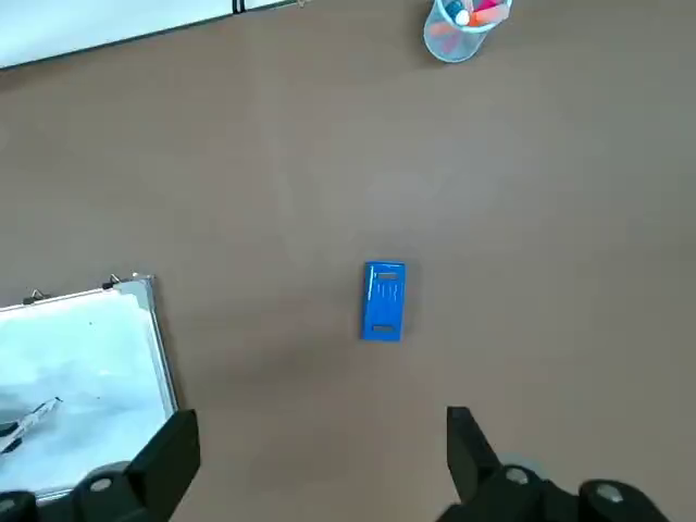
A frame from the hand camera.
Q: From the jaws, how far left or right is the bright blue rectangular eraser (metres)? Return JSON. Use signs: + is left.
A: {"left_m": -0.055}
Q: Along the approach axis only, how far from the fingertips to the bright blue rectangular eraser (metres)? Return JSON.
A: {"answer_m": 0.409}
